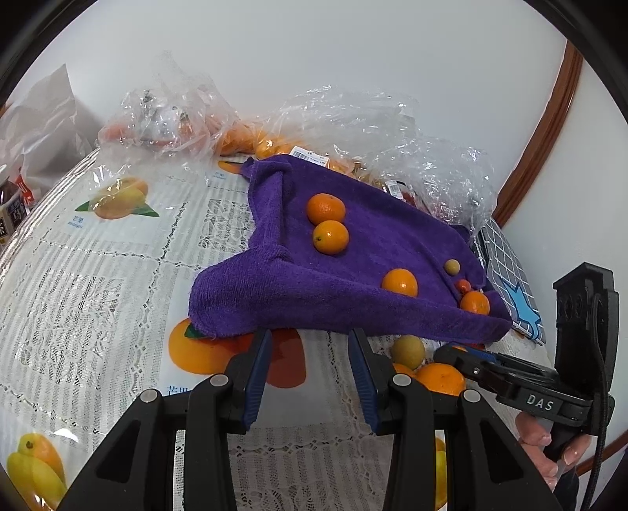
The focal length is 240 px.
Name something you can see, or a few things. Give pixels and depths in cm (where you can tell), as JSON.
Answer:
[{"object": "grey checked cloth", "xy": [506, 283], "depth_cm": 37.4}, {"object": "tablecloth", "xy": [98, 275]}, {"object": "purple towel", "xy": [353, 275]}]

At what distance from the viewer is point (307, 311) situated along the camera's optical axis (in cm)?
15.4

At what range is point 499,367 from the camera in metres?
0.118

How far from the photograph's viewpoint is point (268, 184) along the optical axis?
0.219m

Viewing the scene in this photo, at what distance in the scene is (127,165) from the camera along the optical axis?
0.175 meters

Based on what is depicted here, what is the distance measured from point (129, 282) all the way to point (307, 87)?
411 mm

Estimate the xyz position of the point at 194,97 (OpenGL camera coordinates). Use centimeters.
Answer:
(-14.1, 21.3, -21.3)

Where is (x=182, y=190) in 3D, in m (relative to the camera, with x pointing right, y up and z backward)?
(-0.130, 0.083, -0.211)

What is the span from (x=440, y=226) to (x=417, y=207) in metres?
0.053

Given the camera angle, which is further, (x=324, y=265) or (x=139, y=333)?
(x=324, y=265)

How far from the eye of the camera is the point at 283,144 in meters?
0.331

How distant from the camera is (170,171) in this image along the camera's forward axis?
0.223 meters

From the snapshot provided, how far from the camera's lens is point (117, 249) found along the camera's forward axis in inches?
5.38

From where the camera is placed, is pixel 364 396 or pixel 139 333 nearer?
pixel 364 396

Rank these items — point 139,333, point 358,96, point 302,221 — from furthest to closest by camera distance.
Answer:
point 358,96 → point 302,221 → point 139,333

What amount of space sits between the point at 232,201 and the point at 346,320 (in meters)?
0.163

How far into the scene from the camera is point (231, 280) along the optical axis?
0.427 ft

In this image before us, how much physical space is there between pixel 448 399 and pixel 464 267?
1.130 ft
